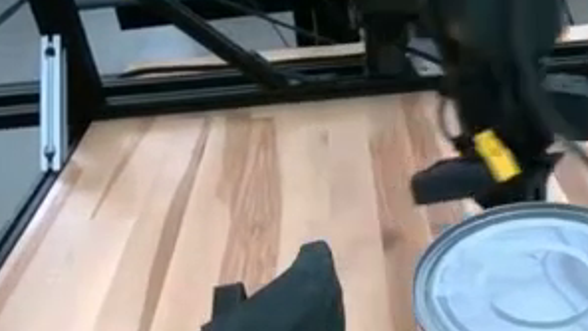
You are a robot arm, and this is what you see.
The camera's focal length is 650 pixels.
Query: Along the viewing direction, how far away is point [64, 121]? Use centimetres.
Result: 74.9 cm
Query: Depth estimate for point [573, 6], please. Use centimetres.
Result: 329.1 cm
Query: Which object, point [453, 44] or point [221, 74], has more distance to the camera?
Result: Point [221, 74]
